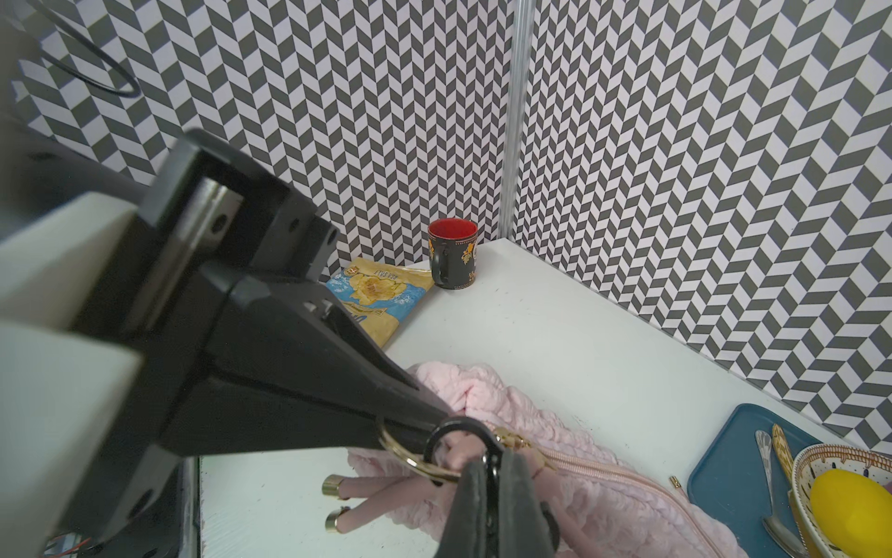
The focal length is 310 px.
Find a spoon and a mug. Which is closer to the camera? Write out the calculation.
Spoon: at (770, 483), depth ≈ 36.2 cm
Mug: at (454, 264), depth ≈ 60.0 cm
Comparison: 36.2 < 60.0
Closer to the camera: spoon
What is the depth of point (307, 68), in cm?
48.6
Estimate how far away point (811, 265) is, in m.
0.40
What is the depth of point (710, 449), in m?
0.39
